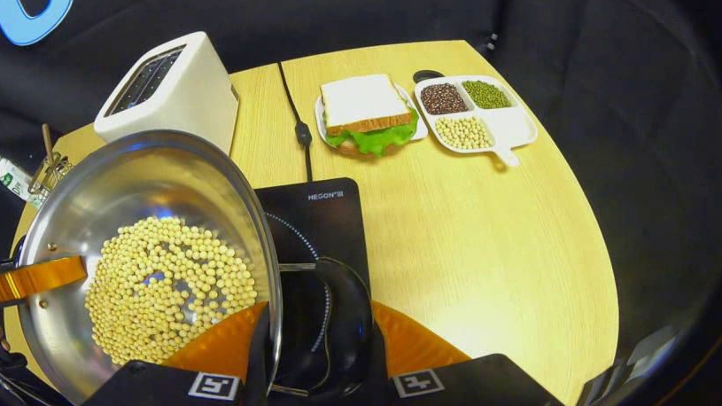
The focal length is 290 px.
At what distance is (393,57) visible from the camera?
0.474 m

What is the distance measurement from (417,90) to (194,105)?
0.314 metres

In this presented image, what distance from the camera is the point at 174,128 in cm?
25.7

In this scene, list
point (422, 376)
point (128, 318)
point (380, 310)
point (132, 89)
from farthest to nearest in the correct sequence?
point (132, 89)
point (128, 318)
point (380, 310)
point (422, 376)

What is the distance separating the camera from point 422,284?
27.2cm

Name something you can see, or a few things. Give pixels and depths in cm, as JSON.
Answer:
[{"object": "white toaster", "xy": [173, 88], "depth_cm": 23.7}, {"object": "steel pot", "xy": [142, 181], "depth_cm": 18.6}, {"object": "black induction cooktop", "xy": [320, 216], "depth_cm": 27.0}, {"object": "divided bean tray", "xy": [473, 110], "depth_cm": 36.3}, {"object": "sandwich plate", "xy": [368, 110], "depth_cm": 33.1}, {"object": "wooden table", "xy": [487, 243], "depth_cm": 28.8}]

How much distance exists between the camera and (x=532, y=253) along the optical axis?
0.907ft

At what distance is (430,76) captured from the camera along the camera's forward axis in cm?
43.2

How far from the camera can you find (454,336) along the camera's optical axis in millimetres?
242

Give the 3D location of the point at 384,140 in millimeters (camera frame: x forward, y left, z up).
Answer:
(329, -29, 82)

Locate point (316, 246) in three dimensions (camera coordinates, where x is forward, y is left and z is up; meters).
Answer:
(0.254, 0.039, -0.045)

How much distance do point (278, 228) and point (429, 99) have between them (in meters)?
0.293

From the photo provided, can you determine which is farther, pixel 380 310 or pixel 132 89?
pixel 132 89

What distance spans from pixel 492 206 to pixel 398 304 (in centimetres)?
16.1

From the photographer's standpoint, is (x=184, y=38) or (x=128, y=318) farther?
(x=184, y=38)

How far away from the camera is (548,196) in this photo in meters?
0.308

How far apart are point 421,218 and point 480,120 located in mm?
182

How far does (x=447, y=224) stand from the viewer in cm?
30.3
